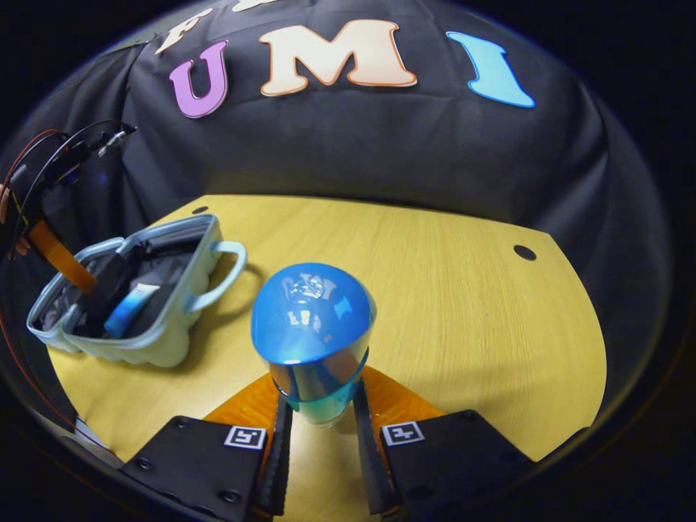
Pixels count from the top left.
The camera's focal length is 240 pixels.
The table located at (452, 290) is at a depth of 31cm.
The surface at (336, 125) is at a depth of 45cm.
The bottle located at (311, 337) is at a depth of 6cm.
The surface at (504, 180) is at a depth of 43cm.
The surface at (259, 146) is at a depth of 51cm.
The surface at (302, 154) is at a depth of 51cm.
